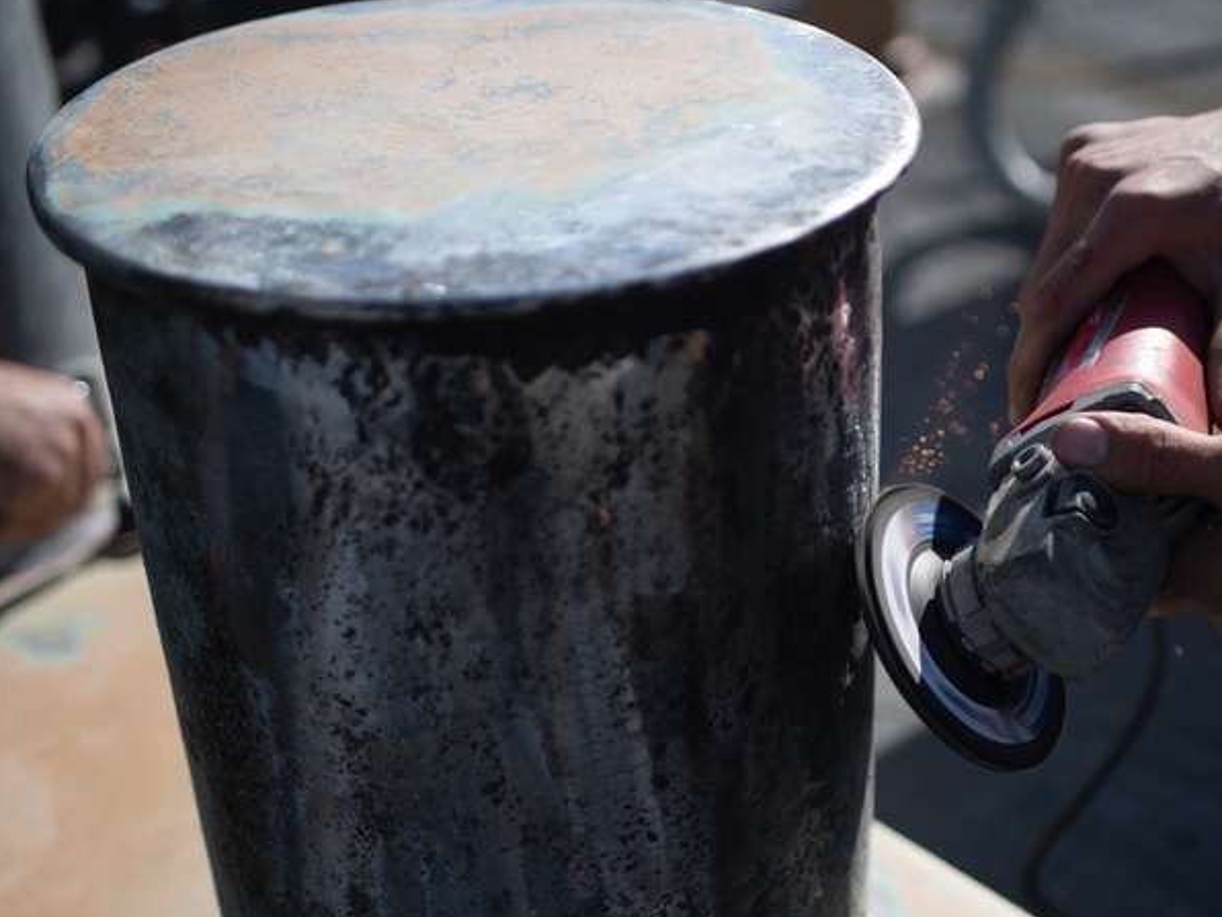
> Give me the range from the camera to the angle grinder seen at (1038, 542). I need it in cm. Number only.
77.8
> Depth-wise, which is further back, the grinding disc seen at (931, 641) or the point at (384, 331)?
grinding disc seen at (931, 641)
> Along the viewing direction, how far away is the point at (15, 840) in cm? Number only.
107.2
